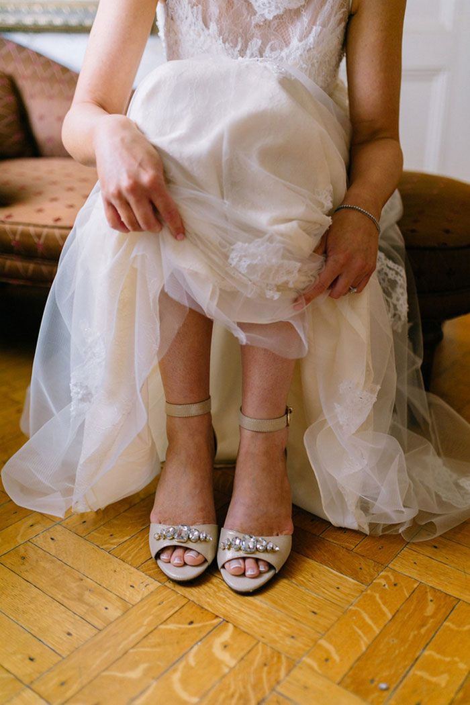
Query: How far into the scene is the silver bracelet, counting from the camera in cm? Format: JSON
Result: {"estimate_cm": 113.8}
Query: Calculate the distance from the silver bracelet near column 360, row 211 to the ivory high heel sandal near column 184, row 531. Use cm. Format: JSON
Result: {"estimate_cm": 44.4}
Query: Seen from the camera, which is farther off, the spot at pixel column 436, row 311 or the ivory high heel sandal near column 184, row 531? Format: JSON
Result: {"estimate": "spot at pixel column 436, row 311"}
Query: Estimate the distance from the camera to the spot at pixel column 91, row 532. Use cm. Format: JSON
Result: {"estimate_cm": 119.5}
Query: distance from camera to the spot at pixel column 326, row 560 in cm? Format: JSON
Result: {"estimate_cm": 114.7}
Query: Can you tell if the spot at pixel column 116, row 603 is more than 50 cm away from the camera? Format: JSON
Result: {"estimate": true}
